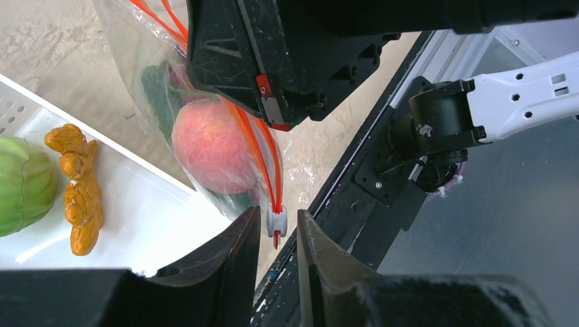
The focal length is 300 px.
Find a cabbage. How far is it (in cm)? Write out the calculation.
Location: (29, 173)
Endpoints: (29, 142), (29, 225)
Size in the image = 225 − 142 = 83 px
Real size ≈ 8.0 cm
Depth = focal length × real size ÷ size in the image = 300 × 8.0 ÷ 83 = 28.9 cm
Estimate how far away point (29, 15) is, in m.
0.35
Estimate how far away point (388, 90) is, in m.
0.45
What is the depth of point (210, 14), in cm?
11.9
